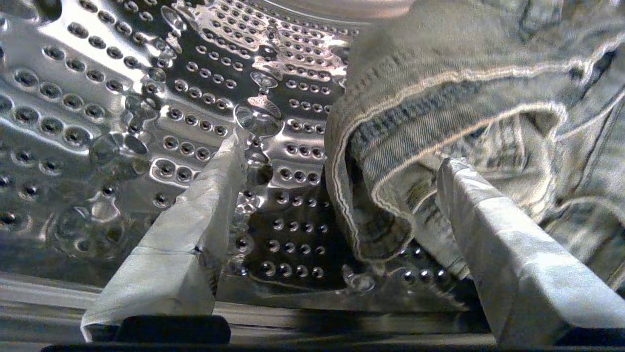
1. Say which is nearer to the lens: the drum @ [146, 98] or the pale denim garment @ [463, 98].
the pale denim garment
2. Say which is nearer to the lens: the point at [303, 46] or the point at [453, 80].
the point at [453, 80]
3. Say which is nearer to the lens: the point at [66, 172] or the point at [225, 40].
the point at [66, 172]
4. Say which is nearer to the lens: the point at [342, 58] or the point at [40, 57].
the point at [40, 57]
5. What distance is the point at [547, 224] from the camera at? I need it in centimetres.
18.0 centimetres
6. How far does the drum @ [146, 98] sit from the point at [547, 224]? I need it in centimetres.
27.9 centimetres
